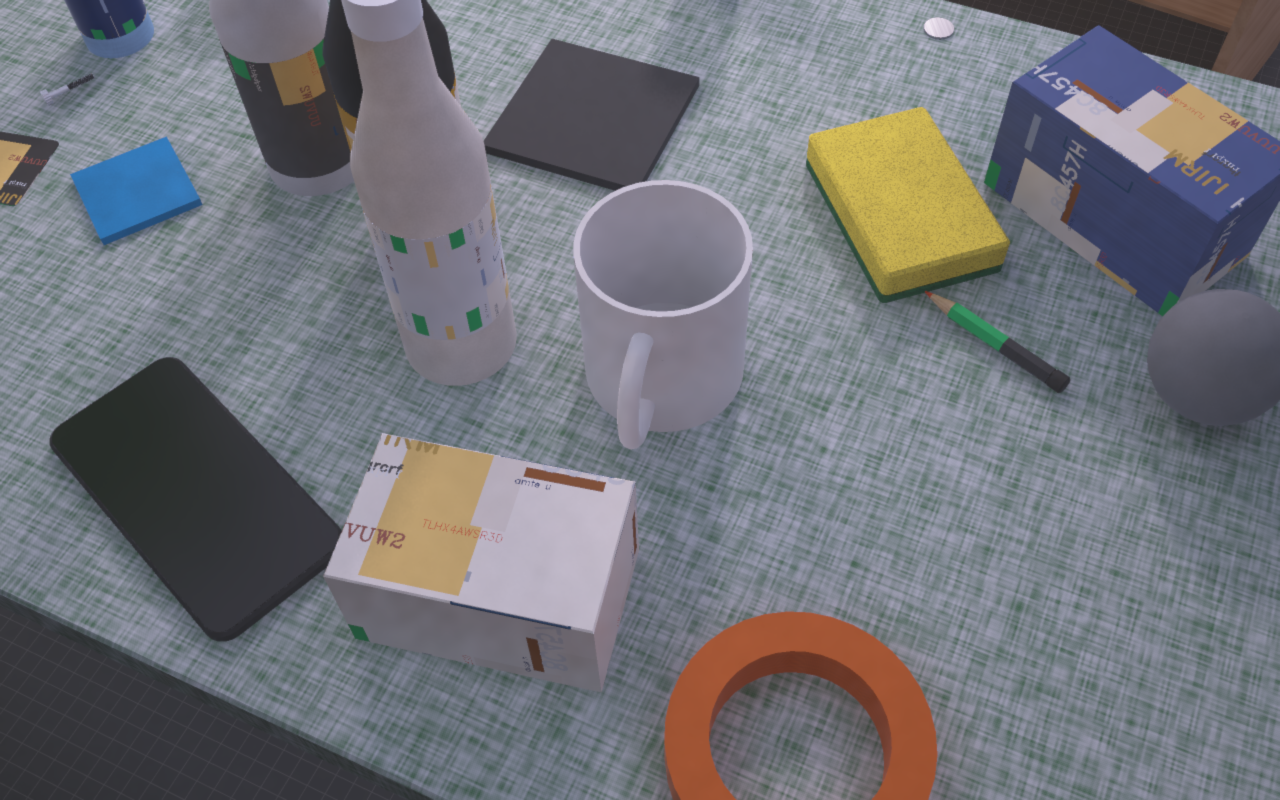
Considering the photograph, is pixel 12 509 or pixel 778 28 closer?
pixel 12 509

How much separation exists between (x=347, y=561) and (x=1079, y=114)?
428 millimetres

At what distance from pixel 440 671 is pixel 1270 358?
0.41 metres

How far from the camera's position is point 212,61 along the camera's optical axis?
0.81m

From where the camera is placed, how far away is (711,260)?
2.124 feet

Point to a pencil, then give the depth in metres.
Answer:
(1002, 343), 0.664 metres

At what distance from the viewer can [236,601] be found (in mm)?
592

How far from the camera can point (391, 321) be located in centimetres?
69.3

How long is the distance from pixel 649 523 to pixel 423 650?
0.402 feet

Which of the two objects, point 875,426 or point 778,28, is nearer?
point 875,426

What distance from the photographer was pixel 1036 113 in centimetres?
67.3

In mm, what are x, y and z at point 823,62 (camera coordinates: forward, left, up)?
(799, -115, 211)

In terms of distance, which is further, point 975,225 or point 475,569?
point 975,225

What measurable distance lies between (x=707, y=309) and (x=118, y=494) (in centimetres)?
30.3

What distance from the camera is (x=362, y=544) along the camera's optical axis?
543 millimetres

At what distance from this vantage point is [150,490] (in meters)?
0.63

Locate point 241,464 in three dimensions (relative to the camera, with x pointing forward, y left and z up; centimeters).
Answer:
(63.4, 19.7, -3.2)

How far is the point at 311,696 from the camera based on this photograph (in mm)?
574
